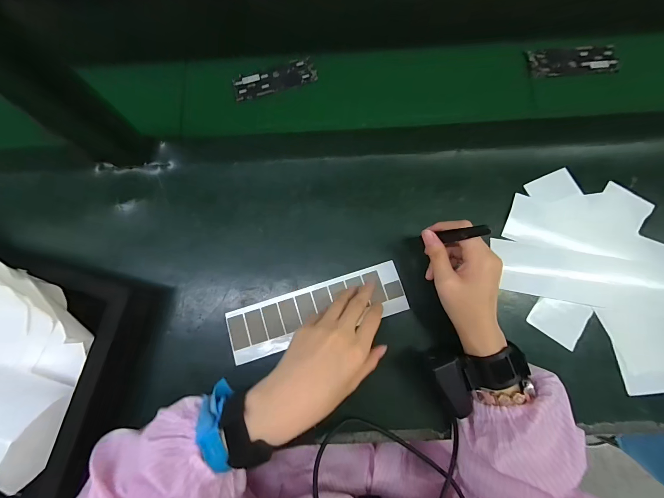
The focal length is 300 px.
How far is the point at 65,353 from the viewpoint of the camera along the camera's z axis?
0.356 metres

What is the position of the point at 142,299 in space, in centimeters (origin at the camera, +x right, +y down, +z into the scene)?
(-22.2, 5.9, 34.9)

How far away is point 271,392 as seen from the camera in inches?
10.04

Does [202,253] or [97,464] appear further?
[202,253]

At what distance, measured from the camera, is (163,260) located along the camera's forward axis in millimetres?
385

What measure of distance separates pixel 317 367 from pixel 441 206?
0.846 ft

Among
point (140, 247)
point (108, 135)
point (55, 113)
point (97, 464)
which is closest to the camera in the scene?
point (97, 464)

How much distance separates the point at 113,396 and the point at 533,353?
475 mm

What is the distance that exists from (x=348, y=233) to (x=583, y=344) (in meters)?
0.305

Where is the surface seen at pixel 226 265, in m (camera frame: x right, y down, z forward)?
(-0.136, 0.021, 0.381)

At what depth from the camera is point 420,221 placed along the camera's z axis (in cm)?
38.9

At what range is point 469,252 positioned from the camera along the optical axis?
0.286 m

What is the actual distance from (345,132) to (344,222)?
4.84 inches

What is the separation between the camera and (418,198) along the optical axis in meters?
0.389

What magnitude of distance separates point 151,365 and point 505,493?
409mm

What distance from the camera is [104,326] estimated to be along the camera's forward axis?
0.322 meters

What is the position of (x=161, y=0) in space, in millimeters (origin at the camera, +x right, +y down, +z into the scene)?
(-374, -544, 651)

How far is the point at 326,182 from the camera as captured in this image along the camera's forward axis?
385 mm

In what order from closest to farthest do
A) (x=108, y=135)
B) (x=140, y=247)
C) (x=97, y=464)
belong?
(x=97, y=464) → (x=108, y=135) → (x=140, y=247)

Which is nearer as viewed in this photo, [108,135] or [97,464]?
[97,464]

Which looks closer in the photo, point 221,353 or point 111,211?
point 221,353

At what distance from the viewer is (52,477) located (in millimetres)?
296

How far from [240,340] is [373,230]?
214 millimetres
